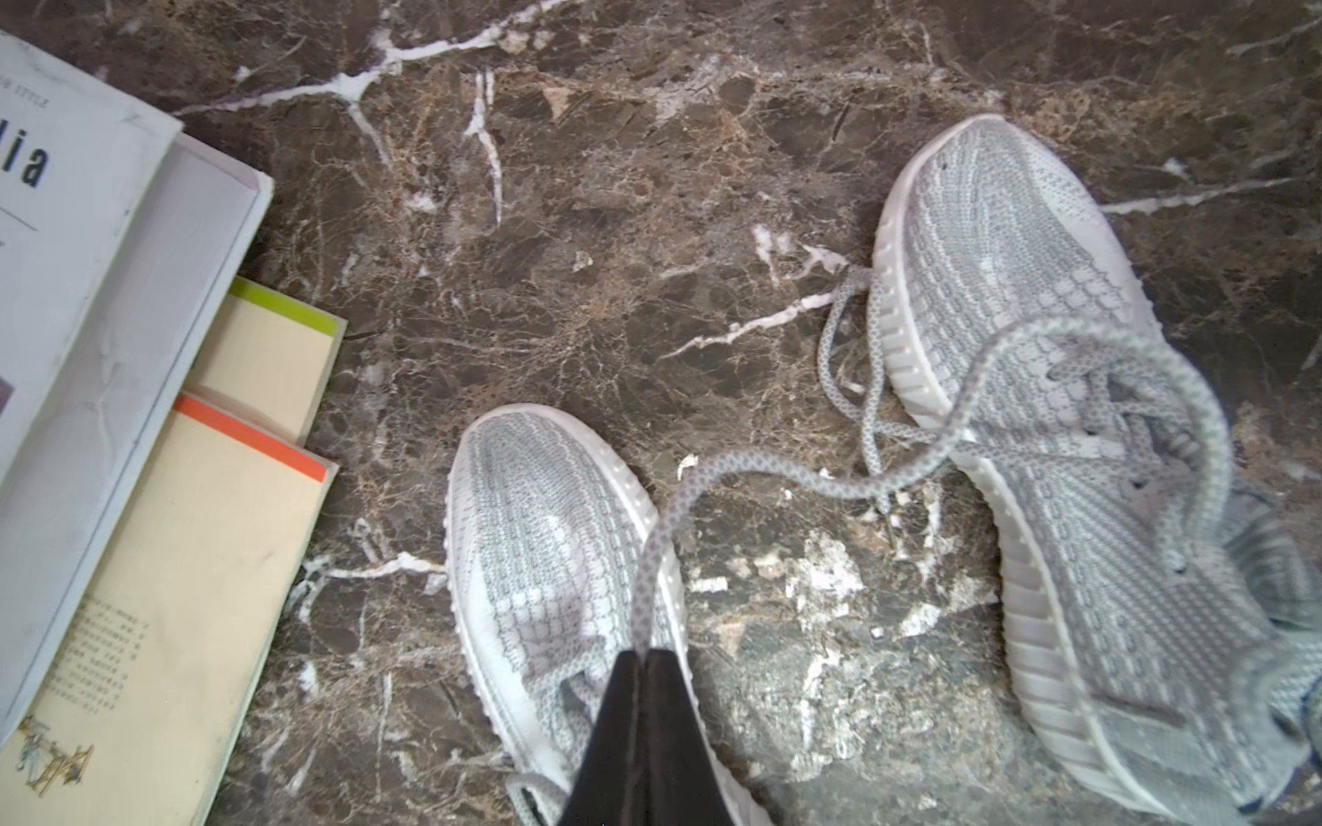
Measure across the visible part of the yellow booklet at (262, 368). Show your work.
True span ≈ 5.9 cm
Edge pixels: (242, 418), (293, 298)
Span in pixels = √((293 - 242)² + (418 - 298)²) = 130 px
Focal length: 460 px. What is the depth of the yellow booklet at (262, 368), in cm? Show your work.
Distance = focal length · true span / span in pixels = 460 · 5.9 / 130 = 20.9 cm
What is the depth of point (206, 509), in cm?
21.2
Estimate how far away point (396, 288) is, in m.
0.222
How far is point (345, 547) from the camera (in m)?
0.218
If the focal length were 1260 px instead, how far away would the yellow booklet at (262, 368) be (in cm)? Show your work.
Distance = focal length · true span / span in pixels = 1260 · 5.9 / 130 = 57.2 cm
